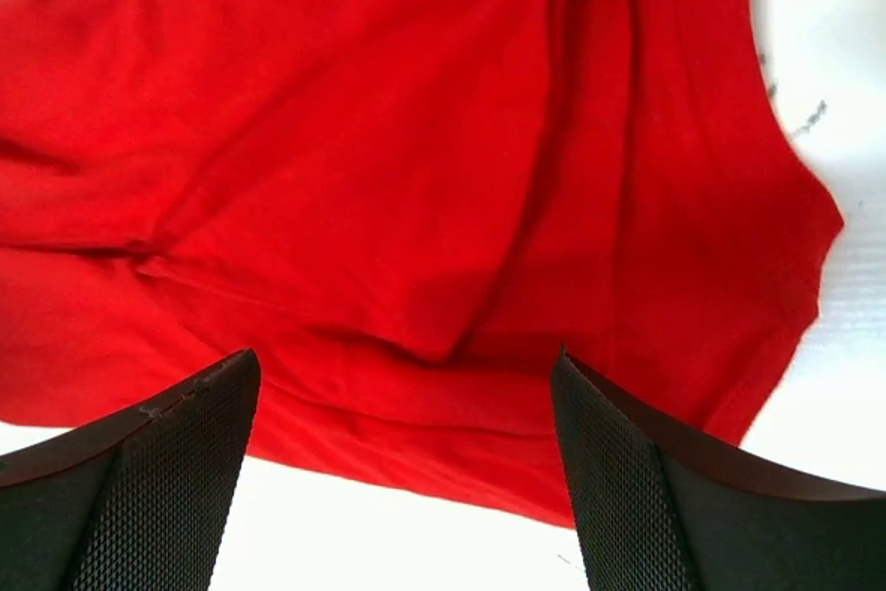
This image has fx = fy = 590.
<question>What's the spacing between the jaw tips and the red cloth near (417, 162)?
(a) 0.174 m
(b) 0.119 m
(c) 0.055 m
(d) 0.081 m</question>
<answer>d</answer>
